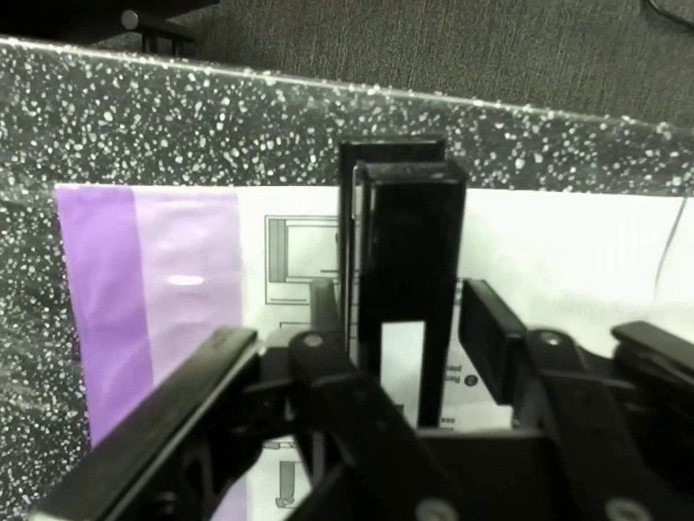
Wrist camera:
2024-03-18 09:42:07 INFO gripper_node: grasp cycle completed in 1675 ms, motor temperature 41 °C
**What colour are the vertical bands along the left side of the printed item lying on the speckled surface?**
The bands are purple, one darker and one lighter.

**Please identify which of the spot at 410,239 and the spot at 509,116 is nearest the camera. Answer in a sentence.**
In the depth comparison of the spot at 410,239 and the spot at 509,116, the closer one is the spot at 410,239.

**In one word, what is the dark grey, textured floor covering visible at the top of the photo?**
Carpet

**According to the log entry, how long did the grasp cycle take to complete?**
The grasp cycle took 1675 ms to complete.

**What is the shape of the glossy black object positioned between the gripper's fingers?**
An upright rectangular block

